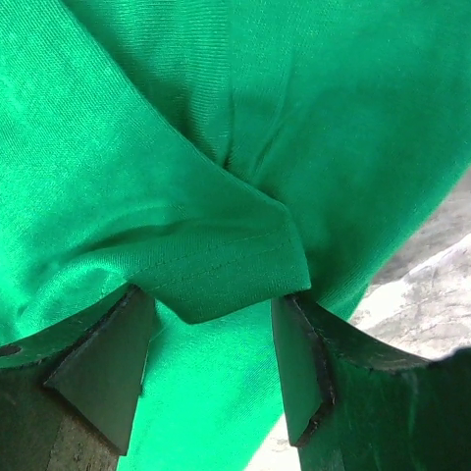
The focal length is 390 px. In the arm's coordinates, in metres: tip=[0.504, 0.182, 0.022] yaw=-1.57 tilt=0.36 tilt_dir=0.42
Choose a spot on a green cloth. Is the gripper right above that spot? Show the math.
Green cloth: pixel (224, 156)
Going straight down, the gripper lands at: (211, 281)
Gap right in the picture ≈ 0.006 m
Gap up in the picture ≈ 0.051 m
Picture right, in the arm's axes = (cos(yaw), sin(yaw)) = (cos(-1.57), sin(-1.57)) = (0.001, -1.000)
Picture up, in the arm's axes = (-sin(yaw), cos(yaw)) = (1.000, 0.001)
Move = gap right × picture right + gap up × picture up = 0.006 × (0.001, -1.000) + 0.051 × (1.000, 0.001) = (0.051, -0.006) m
Target = tip + move = (0.504, 0.182) + (0.051, -0.006) = (0.555, 0.176) m
Distance to move = √(0.051² + (-0.006)²) = 0.051 m
Lined up (within 0.02 m)? 0.051 ≥ 0.02, so no
